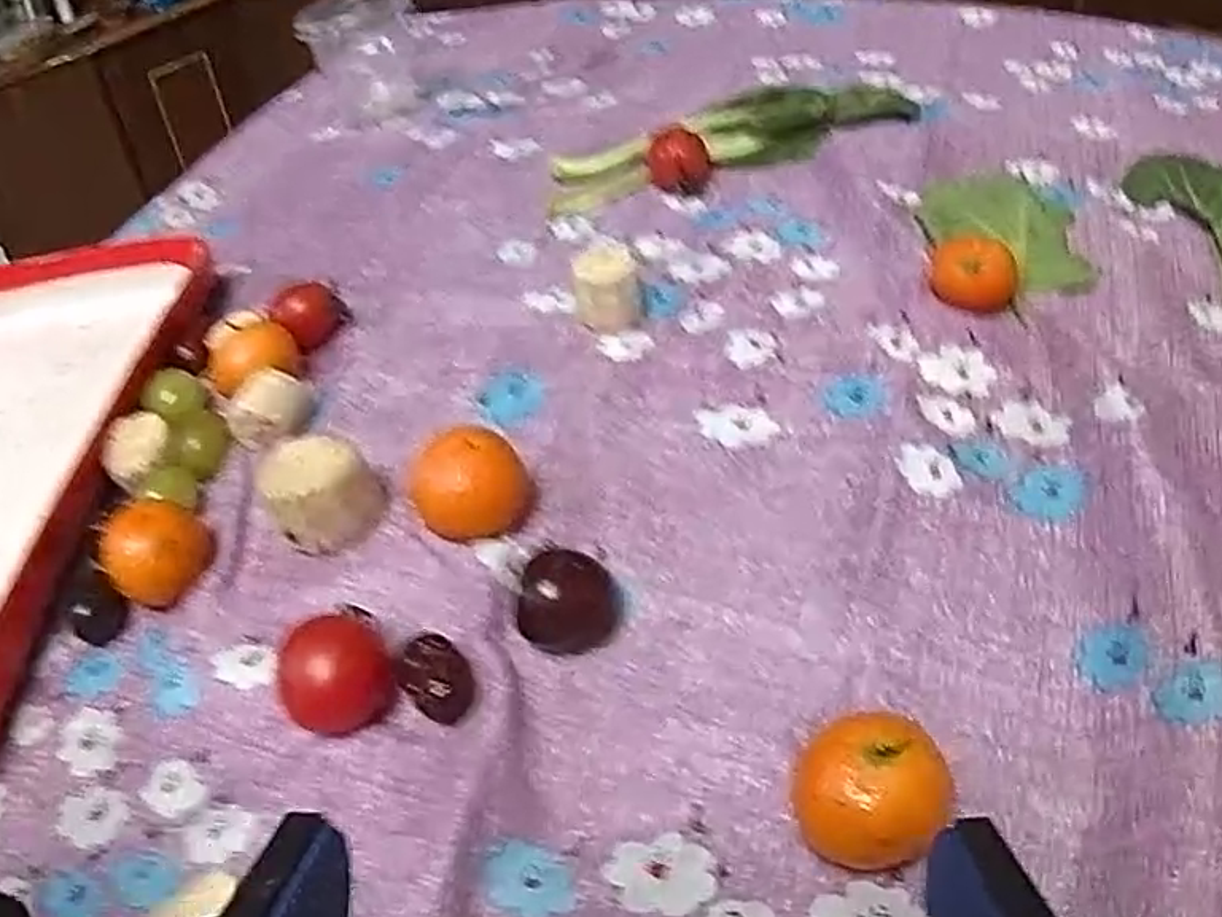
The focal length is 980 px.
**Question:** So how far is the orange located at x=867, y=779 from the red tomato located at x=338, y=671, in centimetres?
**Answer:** 13.6 cm

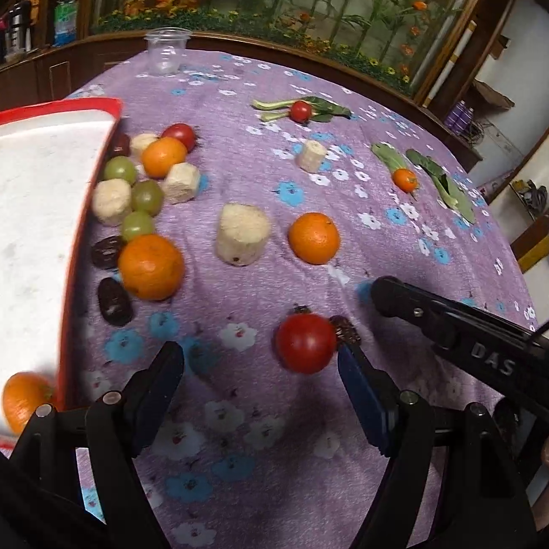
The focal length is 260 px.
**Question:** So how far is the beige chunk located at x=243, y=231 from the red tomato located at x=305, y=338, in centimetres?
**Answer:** 6.9 cm

